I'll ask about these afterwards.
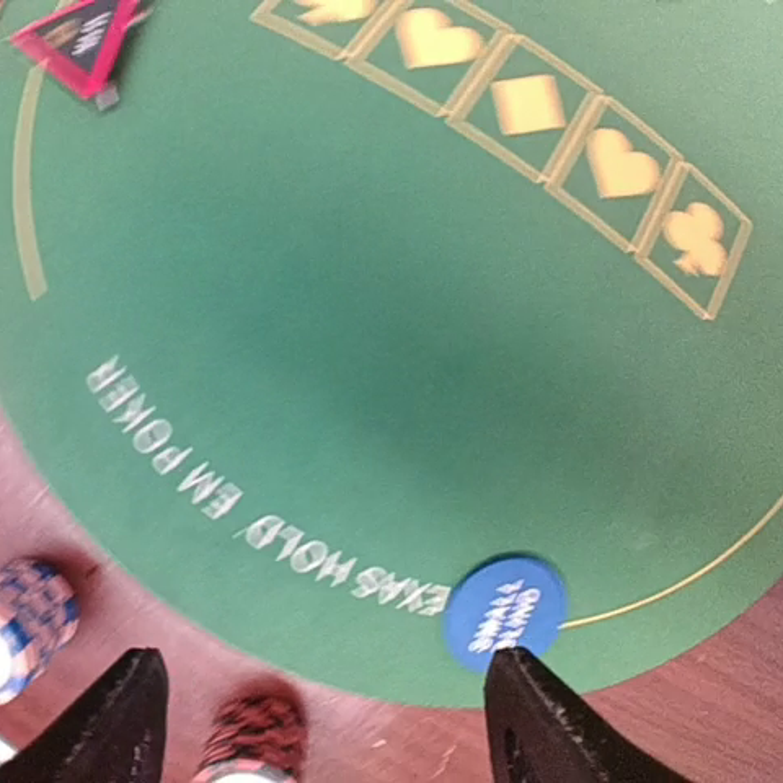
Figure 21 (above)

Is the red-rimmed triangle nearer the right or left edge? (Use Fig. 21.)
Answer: Left.
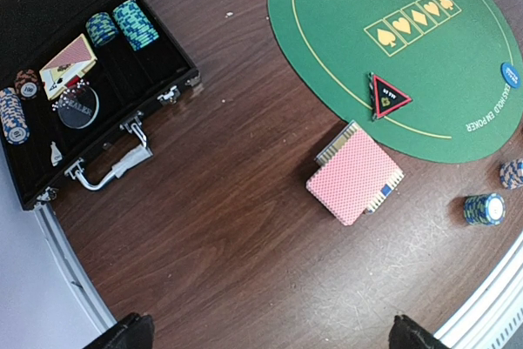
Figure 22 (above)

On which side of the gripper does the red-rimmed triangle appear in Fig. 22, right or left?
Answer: Right.
